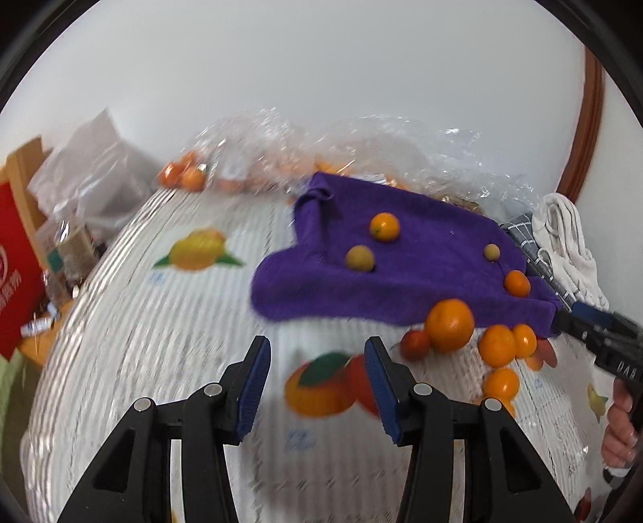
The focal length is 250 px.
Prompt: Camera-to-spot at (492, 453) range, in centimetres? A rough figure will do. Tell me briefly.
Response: 4 centimetres.

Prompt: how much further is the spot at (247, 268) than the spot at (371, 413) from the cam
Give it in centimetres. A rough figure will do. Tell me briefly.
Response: Roughly 7 centimetres farther from the camera.

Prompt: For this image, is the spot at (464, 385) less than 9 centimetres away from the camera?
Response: No

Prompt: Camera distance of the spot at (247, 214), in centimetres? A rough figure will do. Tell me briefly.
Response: It's 28 centimetres away.

